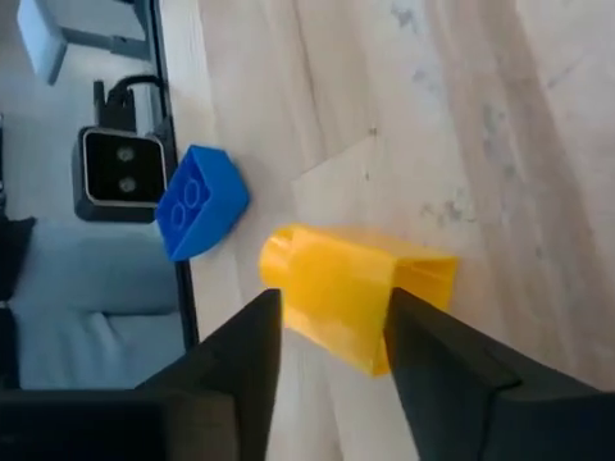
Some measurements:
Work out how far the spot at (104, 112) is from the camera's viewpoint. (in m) About 0.23 metres
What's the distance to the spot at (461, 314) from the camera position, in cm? About 12 centimetres
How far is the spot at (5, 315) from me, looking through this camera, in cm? About 62 centimetres
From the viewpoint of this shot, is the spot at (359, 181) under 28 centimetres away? Yes
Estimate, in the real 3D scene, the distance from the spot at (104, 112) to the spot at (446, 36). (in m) About 0.19 metres
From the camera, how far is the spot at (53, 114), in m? About 2.88 metres
